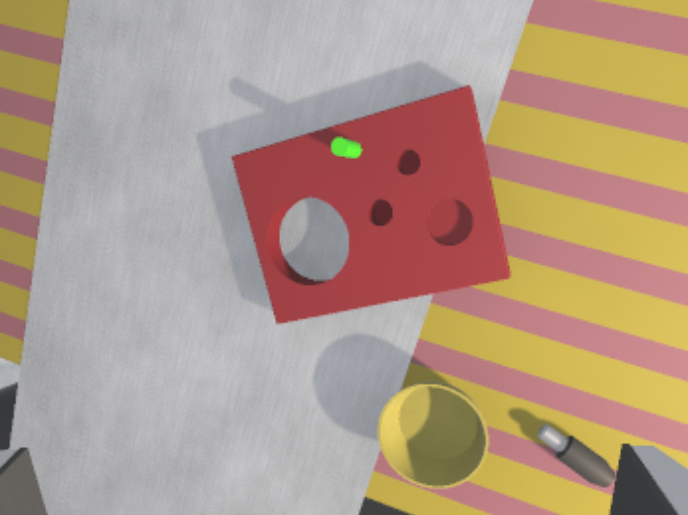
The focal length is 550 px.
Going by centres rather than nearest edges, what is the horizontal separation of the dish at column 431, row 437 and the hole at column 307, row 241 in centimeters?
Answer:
approximately 11cm
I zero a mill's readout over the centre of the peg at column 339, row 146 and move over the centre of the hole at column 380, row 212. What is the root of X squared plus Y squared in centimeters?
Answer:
approximately 3cm
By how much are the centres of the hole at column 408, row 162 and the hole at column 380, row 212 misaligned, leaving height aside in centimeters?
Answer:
approximately 3cm
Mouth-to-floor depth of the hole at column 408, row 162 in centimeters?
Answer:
approximately 1cm
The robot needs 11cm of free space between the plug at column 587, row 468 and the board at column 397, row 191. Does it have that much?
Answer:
no
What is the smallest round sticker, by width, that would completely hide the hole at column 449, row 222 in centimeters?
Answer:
approximately 2cm
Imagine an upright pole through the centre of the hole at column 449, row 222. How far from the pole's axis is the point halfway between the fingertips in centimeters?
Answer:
approximately 3cm
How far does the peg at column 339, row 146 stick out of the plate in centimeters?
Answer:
approximately 2cm
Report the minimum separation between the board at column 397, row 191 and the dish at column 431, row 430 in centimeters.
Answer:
approximately 4cm
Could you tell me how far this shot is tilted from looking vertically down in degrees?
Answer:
approximately 20°
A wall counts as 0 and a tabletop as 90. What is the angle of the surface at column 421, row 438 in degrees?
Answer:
approximately 89°
